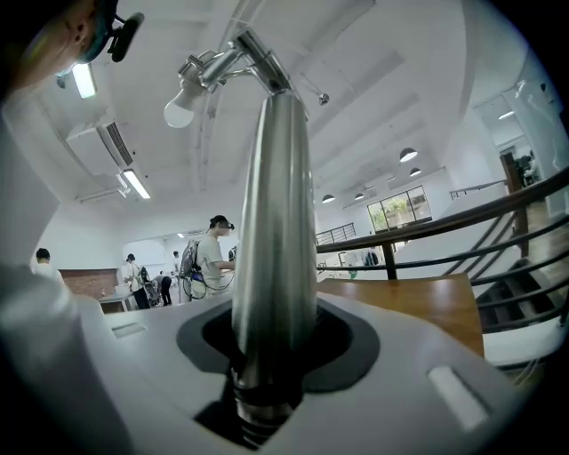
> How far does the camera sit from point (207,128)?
1819 millimetres.
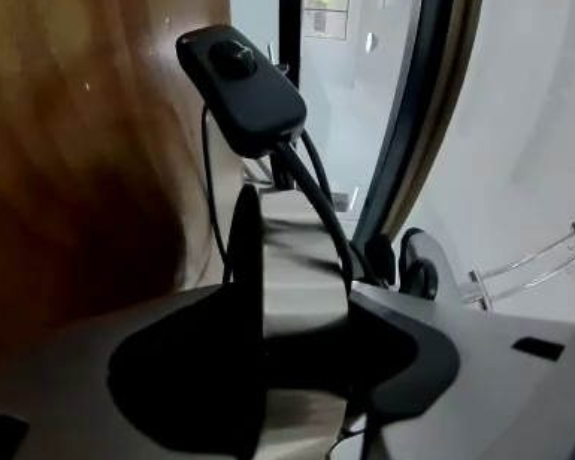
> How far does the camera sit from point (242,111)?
82 millimetres.
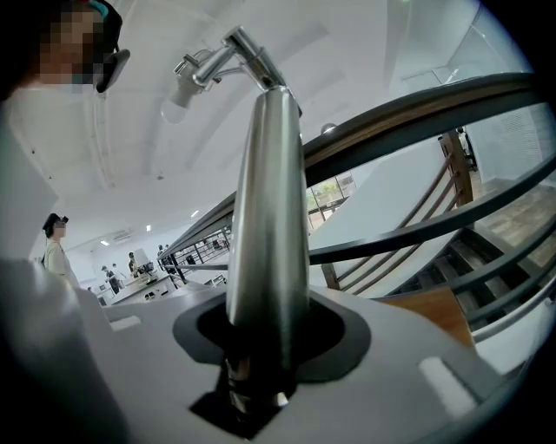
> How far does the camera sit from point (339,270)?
1692 millimetres.
